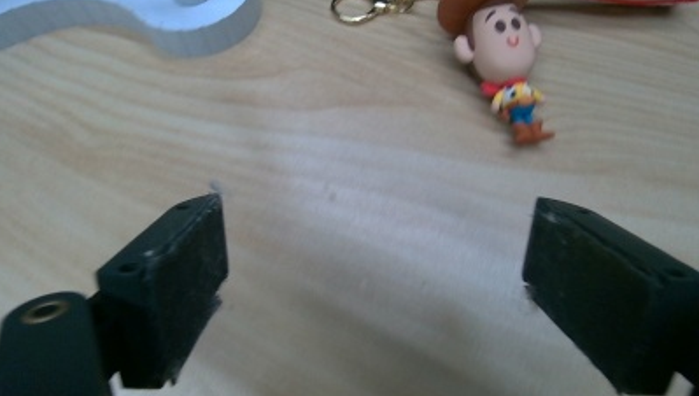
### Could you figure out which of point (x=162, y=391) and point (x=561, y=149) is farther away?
Point (x=561, y=149)

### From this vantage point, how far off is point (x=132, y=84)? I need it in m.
About 0.172 m

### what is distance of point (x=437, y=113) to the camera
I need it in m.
About 0.162 m

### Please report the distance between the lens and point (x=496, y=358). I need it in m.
About 0.120 m

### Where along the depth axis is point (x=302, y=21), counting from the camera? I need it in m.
About 0.186 m

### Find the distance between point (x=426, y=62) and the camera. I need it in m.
About 0.173 m

